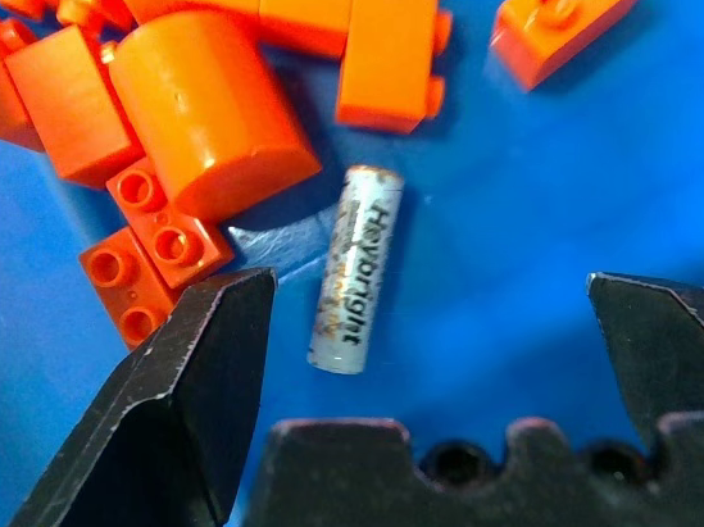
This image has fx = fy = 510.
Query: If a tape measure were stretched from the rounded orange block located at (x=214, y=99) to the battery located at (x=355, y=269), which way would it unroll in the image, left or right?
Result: Right
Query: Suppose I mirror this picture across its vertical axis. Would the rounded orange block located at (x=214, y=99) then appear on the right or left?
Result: Right
